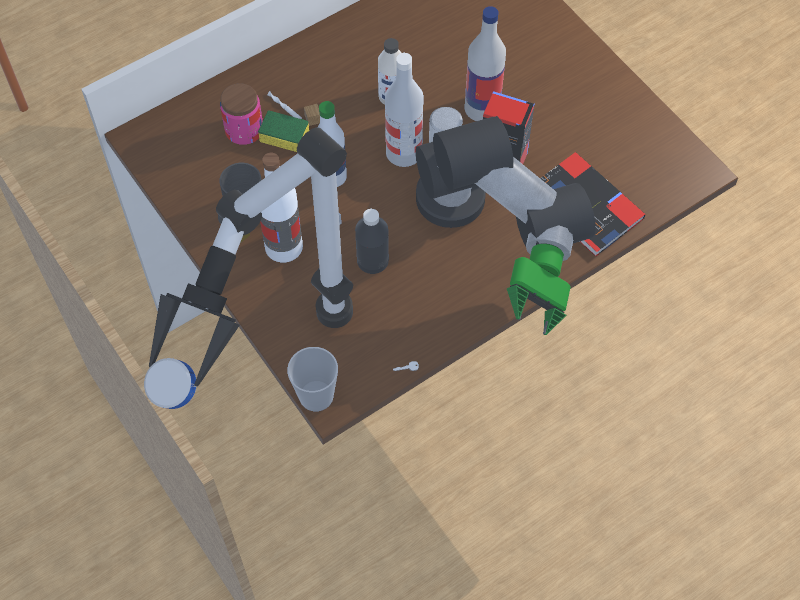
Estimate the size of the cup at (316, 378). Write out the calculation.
True size ≈ 11.4 cm
Edge pixels: (302, 349), (329, 403)
Size in the image = √((329 − 302)² + (403 − 349)²) = 60 px
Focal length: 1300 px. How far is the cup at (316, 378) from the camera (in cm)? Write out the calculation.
Depth = focal length × true size / size in the image = 1300 × 11.4 / 60 = 247.0 cm
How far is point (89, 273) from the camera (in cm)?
363.1
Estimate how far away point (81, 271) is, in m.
3.634
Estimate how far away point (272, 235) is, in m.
2.515
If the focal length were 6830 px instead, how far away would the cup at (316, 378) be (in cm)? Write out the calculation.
Depth = focal length × true size / size in the image = 6830 × 11.4 / 60 = 1297.7 cm
